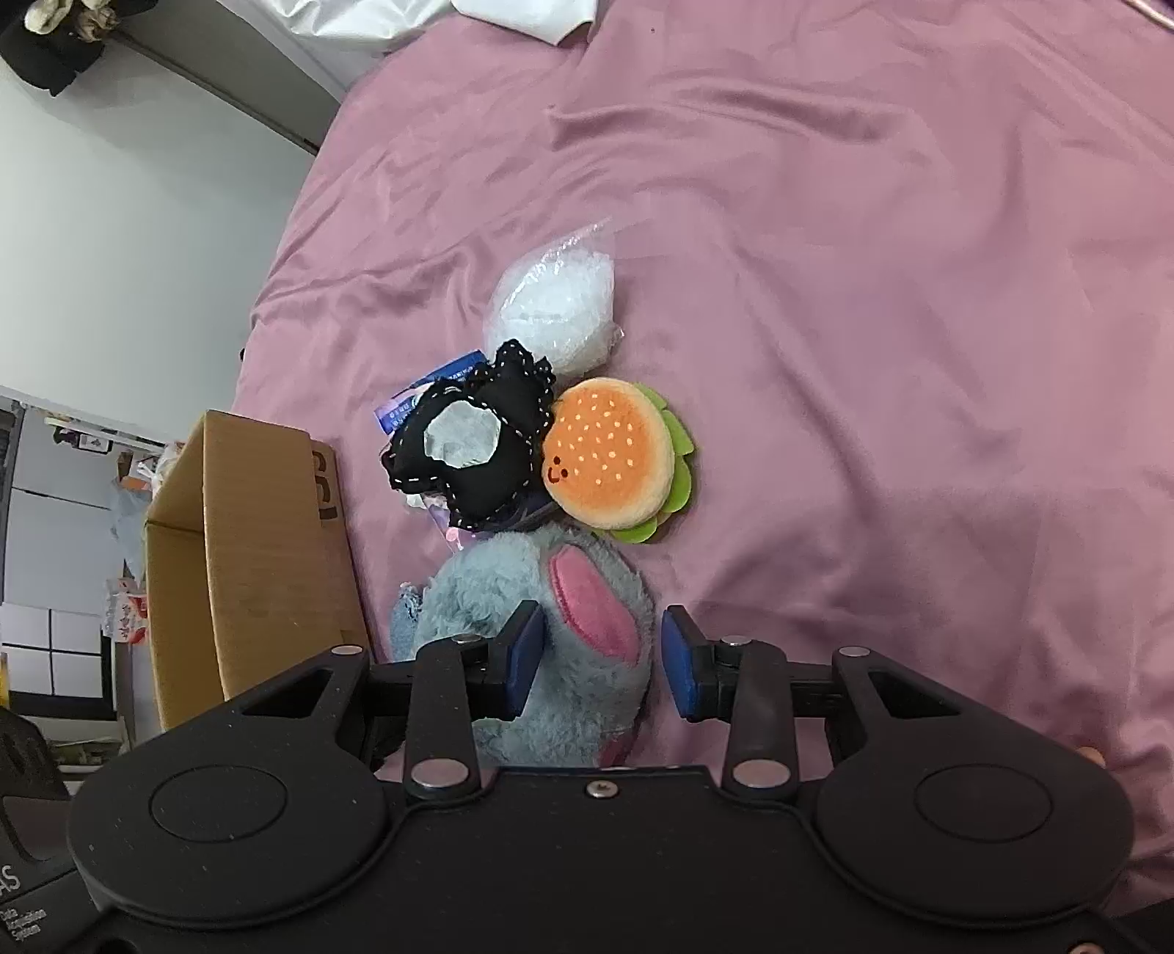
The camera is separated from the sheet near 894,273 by 0.160 m.
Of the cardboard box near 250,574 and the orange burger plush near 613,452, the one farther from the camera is the cardboard box.
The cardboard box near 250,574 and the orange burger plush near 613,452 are 0.193 m apart.
